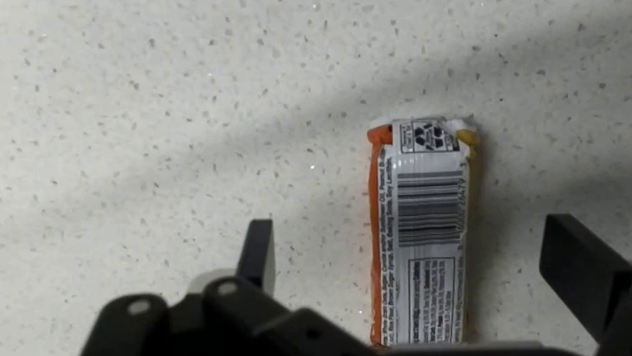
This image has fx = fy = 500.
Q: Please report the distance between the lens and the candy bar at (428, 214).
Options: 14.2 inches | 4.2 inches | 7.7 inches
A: 7.7 inches
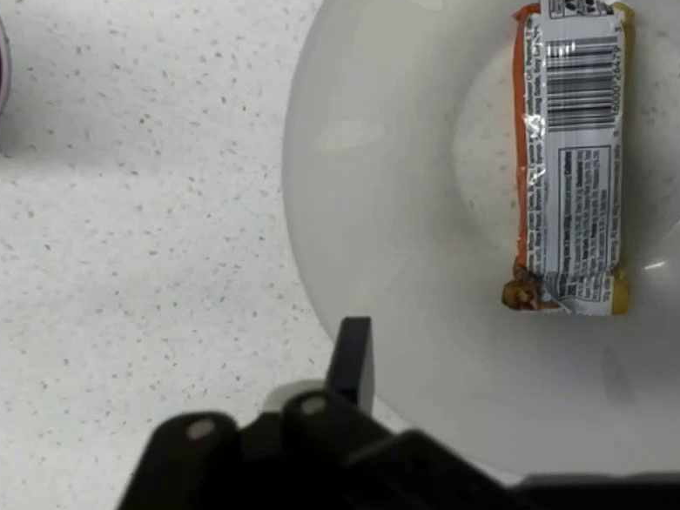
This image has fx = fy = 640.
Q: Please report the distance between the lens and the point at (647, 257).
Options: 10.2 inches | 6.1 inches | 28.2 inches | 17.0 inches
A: 10.2 inches
